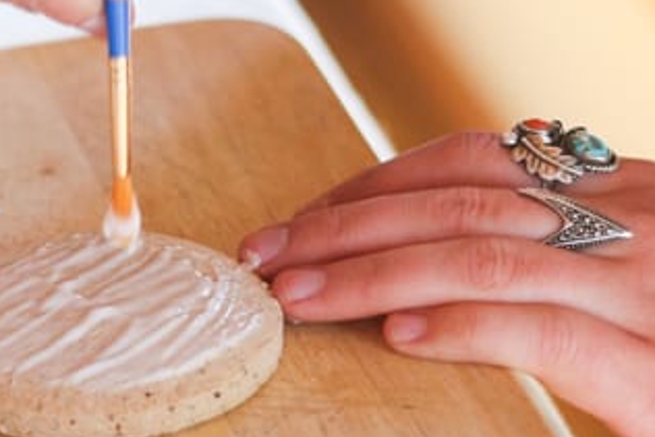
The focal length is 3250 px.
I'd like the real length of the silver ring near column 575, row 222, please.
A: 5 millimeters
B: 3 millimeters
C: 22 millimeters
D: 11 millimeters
C
